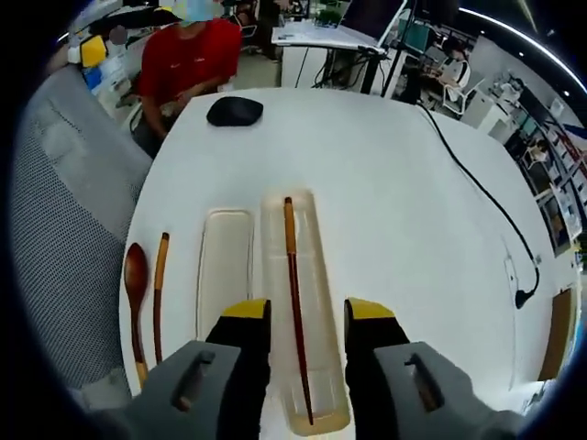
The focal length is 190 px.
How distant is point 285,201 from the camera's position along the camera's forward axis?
0.209m

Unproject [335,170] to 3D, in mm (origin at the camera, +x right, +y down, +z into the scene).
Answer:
(43, -59, 248)

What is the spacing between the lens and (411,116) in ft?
1.219

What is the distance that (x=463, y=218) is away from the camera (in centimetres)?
23.2

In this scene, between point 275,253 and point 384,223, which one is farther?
point 384,223

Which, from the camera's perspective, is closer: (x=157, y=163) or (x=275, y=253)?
(x=275, y=253)

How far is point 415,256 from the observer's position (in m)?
0.196

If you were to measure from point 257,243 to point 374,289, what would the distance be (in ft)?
0.415

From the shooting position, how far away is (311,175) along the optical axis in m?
0.240

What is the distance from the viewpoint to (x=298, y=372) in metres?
0.126

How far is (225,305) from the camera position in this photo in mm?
154

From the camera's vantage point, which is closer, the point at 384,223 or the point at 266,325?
the point at 266,325

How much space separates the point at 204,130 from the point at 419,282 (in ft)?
1.251

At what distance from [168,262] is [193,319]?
0.067 m

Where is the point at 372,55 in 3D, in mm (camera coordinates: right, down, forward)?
(185, -420, 356)

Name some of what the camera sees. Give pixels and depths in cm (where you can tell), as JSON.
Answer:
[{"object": "white table", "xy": [385, 183], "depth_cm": 24.6}, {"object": "flat lid-like tray", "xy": [226, 275], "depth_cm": 16.9}, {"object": "wooden spoon", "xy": [135, 293]}, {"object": "cutlery case", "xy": [316, 385]}]

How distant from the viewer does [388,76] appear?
1313 millimetres

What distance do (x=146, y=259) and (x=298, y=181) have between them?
203 millimetres
